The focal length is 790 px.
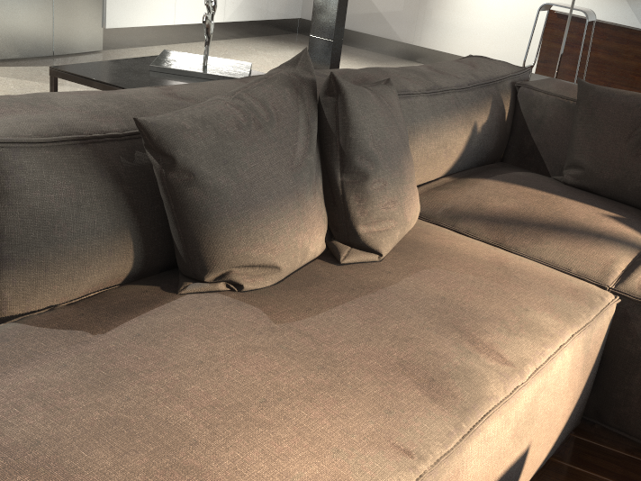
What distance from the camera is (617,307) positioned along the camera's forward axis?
180 cm

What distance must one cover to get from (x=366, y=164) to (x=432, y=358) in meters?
0.48

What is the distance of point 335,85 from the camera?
5.23ft

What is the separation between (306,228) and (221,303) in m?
0.24

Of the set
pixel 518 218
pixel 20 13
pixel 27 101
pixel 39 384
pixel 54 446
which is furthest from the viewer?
pixel 20 13

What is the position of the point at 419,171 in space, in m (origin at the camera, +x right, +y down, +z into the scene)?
(0.28, -0.20, 2.27)

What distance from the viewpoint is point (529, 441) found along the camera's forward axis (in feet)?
4.78

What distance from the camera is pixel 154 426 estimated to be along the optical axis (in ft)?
3.58

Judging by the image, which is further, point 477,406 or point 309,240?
point 309,240

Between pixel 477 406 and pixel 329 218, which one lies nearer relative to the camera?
pixel 477 406

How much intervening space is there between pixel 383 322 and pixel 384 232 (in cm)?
31

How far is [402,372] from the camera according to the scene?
1.30m

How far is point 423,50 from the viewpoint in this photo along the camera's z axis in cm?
705

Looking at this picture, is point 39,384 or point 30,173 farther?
point 30,173

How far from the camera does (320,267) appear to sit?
1618mm

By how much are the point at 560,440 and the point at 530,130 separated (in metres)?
1.28

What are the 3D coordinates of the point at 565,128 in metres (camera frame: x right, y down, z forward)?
(0.82, -0.38, 2.59)

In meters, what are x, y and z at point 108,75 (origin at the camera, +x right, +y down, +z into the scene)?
(-0.58, -0.46, 2.33)

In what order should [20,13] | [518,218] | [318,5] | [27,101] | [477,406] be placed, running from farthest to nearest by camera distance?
[20,13]
[318,5]
[518,218]
[27,101]
[477,406]

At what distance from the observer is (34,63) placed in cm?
483

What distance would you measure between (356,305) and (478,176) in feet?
3.43

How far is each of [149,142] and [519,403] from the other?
0.77 metres

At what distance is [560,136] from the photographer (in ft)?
8.55
